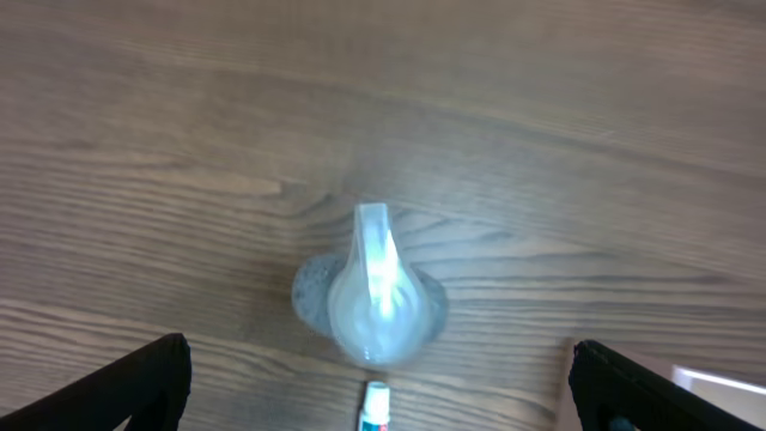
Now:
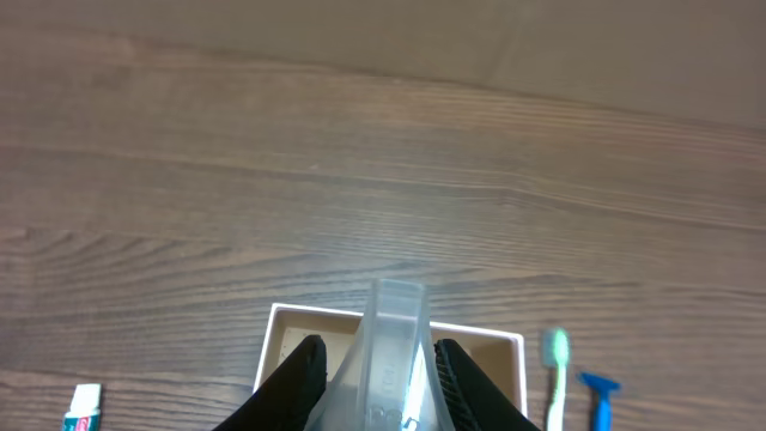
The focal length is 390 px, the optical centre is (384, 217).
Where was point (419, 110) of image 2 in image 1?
[743, 60]
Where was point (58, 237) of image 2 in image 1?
[316, 198]
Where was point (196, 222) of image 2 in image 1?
[470, 195]
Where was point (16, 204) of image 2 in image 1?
[266, 149]
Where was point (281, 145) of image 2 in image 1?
[566, 98]
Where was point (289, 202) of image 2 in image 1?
[576, 181]
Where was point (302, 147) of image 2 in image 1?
[591, 104]
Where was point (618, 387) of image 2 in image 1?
out of view
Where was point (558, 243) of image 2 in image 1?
out of view
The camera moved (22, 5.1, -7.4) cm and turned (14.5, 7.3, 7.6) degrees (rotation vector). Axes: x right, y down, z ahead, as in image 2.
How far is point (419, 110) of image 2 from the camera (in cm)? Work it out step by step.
In image 1: (743, 60)
Lens distortion: small
With the camera's turn undone = (743, 60) rotated by (-14.5, -7.3, -7.6) degrees = (626, 140)
Parallax in x = 626 - 419 = 207 px
Pixels from centre = 626 - 384 = 242 px
Depth = (focal length * move right - pixels from centre * move ahead) / parallax = (390 * 22 - 242 * (-7.4)) / 207 = (8580 - (-1790.8)) / 207 = 10370.8 / 207 = 50.1 cm
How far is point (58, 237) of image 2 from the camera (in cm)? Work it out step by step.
In image 1: (316, 198)
Lens distortion: small
With the camera's turn undone = (316, 198) rotated by (-14.5, -7.3, -7.6) degrees = (266, 312)
Parallax in x = 266 - 58 = 208 px
Pixels from centre = 266 - 384 = -118 px
Depth = (focal length * move right - pixels from centre * move ahead) / parallax = (390 * 22 - (-118) * (-7.4)) / 208 = (8580 - 873.2) / 208 = 7706.8 / 208 = 37.1 cm
